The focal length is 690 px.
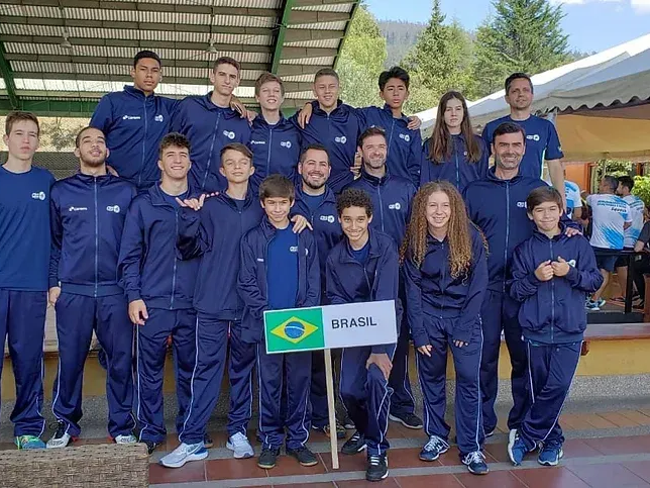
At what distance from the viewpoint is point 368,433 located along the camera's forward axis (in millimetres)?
3574

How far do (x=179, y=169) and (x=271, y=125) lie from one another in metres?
0.90

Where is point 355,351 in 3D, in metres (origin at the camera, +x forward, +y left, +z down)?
(3.64, -0.16, 0.57)

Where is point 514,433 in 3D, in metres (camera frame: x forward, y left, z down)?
(3.84, -1.06, 1.06)

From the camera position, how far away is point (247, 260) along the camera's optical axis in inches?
142

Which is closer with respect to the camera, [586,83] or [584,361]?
[584,361]

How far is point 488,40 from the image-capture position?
53.5 meters

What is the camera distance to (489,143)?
4520 mm

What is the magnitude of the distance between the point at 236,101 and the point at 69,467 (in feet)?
9.72

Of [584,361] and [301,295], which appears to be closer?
[301,295]

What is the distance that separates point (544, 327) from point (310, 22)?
9817 mm

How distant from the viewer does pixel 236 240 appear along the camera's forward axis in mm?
3722

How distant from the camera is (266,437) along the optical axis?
12.3 ft

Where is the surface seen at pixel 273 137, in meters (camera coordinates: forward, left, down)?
(4.37, 0.33, -0.67)

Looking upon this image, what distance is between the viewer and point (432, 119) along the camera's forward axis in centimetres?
1184

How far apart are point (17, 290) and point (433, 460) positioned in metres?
2.42

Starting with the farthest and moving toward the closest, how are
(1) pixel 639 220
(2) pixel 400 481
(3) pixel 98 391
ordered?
(1) pixel 639 220, (3) pixel 98 391, (2) pixel 400 481

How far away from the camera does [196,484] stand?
3443mm

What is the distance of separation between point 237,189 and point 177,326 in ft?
2.69

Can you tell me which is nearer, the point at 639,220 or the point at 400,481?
the point at 400,481

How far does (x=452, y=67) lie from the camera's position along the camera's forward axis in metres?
54.0

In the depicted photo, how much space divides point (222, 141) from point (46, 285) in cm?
140

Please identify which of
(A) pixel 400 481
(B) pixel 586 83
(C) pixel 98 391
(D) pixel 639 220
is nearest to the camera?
(A) pixel 400 481
